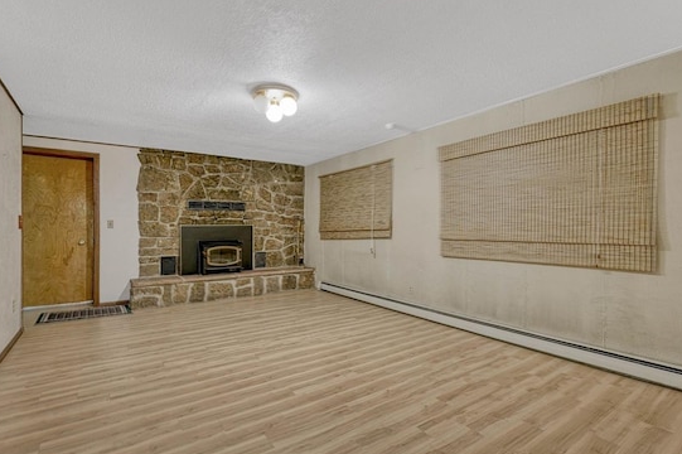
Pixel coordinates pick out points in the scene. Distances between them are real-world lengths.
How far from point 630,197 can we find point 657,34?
3.73 ft

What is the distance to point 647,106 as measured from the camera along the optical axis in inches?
103

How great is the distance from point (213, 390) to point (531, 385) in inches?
91.8

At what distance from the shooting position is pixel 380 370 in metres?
2.77

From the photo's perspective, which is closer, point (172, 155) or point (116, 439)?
point (116, 439)

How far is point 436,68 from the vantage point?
281cm

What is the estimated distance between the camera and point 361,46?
2.46 metres

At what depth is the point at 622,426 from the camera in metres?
1.95

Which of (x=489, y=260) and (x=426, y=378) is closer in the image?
(x=426, y=378)

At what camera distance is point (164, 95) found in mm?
3383

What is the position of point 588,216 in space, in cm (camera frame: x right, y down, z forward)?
(214, -9, 293)

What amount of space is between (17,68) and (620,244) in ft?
16.6

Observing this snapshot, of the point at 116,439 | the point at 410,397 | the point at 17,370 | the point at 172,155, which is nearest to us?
the point at 116,439

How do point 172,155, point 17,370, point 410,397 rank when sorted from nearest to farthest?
point 410,397
point 17,370
point 172,155

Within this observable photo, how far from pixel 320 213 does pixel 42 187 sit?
4.21 metres

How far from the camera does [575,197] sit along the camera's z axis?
9.91ft

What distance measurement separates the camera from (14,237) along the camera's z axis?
3455 mm

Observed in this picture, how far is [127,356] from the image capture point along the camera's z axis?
3.07 metres

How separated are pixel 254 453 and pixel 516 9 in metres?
2.88

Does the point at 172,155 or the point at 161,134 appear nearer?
the point at 161,134

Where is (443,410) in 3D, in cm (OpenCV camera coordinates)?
(65, 117, 213)

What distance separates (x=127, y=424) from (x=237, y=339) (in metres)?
1.58

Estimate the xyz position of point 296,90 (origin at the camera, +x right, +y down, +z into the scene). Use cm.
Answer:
(-41, -126, 321)
